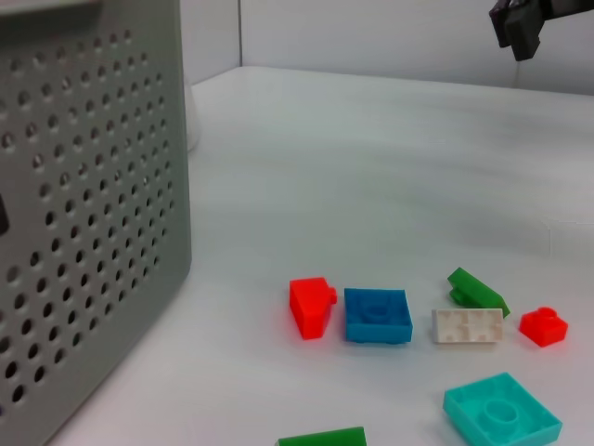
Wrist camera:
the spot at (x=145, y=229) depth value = 25.3 cm
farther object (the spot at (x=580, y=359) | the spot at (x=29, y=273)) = the spot at (x=580, y=359)
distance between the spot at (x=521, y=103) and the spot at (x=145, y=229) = 55.9 cm
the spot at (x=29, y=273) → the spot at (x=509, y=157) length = 43.6 cm
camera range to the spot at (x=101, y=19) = 20.3 cm
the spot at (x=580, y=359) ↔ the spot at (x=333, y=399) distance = 12.1 cm
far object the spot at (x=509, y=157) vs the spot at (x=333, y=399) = the spot at (x=509, y=157)
